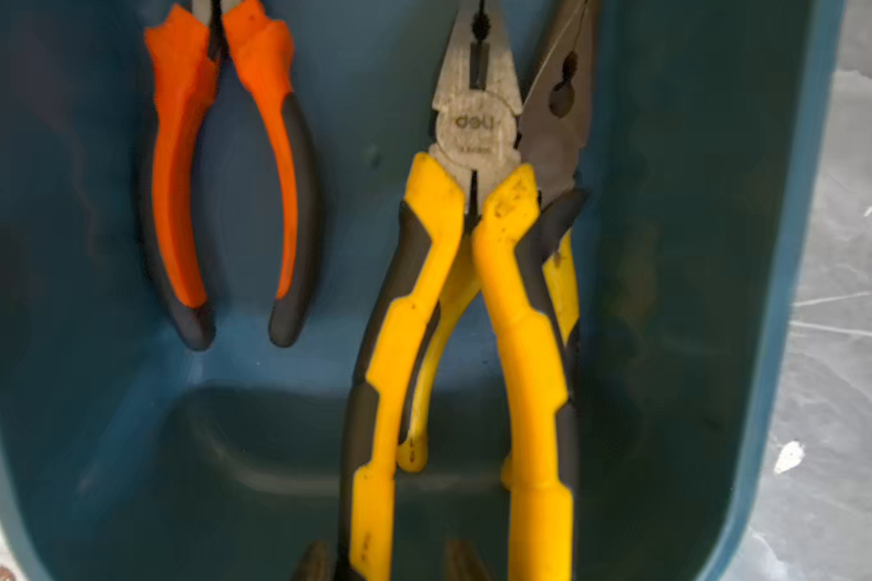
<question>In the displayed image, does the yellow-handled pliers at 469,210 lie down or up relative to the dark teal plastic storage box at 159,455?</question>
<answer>up</answer>
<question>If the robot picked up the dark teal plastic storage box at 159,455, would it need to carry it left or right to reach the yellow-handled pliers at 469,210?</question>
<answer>right</answer>
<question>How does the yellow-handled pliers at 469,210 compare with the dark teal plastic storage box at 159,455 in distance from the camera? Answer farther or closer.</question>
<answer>closer</answer>
